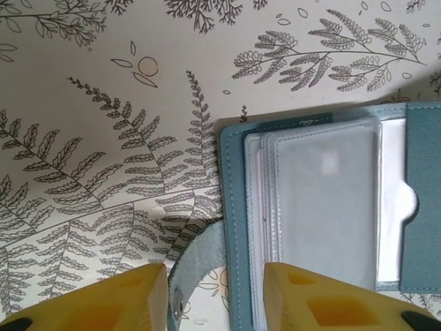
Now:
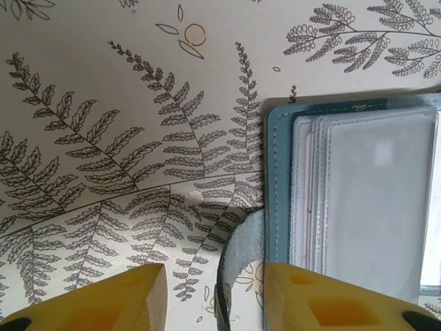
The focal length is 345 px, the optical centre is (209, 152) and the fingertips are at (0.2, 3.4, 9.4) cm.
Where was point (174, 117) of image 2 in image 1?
[133, 141]
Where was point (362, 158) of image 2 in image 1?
[309, 169]
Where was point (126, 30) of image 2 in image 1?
[84, 66]
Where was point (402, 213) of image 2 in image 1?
[353, 216]
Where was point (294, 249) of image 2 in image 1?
[253, 255]
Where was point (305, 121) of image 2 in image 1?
[255, 138]
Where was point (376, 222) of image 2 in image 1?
[328, 226]
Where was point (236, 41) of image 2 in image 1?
[187, 70]
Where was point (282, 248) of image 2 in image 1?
[242, 255]
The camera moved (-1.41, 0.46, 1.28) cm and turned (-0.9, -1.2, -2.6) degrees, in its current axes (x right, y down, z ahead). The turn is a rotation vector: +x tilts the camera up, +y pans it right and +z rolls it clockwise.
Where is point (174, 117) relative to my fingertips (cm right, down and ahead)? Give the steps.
Match in image 1: (133, 141)
Lens distortion: small
Without the rotation = (133, 141) rotated by (0.9, 1.2, 2.6) degrees = (141, 132)
Shift in x = 141 − 174 = -33 px
Pixels from centre = 141 − 209 = -68 px
Depth = (focal length × move right − pixels from centre × move ahead) / shift = (345 × (-1.41) − (-68) × 1.28) / (-33) = (-486.45 − (-87.04)) / (-33) = -399.41 / (-33) = 12.1 cm
Right of the camera = (x − centre x) × depth / focal length = (174 − 209) × 12.1 / 345 = -1.2 cm
Down from the camera = (y − centre y) × depth / focal length = (117 − 152) × 12.1 / 345 = -1.2 cm
Offset = (right, down, depth) − fingertips = (-1.2, -1.2, 12.1) − (0.2, 3.4, 9.4) = (-1.4, -4.6, 2.7) cm
Would closing now pinch that exact spot? no
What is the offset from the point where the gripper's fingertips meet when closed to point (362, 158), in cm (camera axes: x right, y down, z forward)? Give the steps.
Match in image 1: (309, 169)
Lens distortion: small
Without the rotation = (309, 169) rotated by (0.9, 1.2, 2.6) degrees = (316, 168)
Shift in x = 316 − 362 = -46 px
Pixels from centre = 316 − 209 = 107 px
Depth = (focal length × move right − pixels from centre × move ahead) / shift = (345 × (-1.41) − 107 × 1.28) / (-46) = (-486.45 − 136.96) / (-46) = -623.41 / (-46) = 13.6 cm
Right of the camera = (x − centre x) × depth / focal length = (362 − 209) × 13.6 / 345 = 6.0 cm
Down from the camera = (y − centre y) × depth / focal length = (158 − 152) × 13.6 / 345 = 0.2 cm
Offset = (right, down, depth) − fingertips = (6.0, 0.2, 13.6) − (0.2, 3.4, 9.4) = (5.8, -3.2, 4.2) cm
Would closing now pinch that exact spot? no
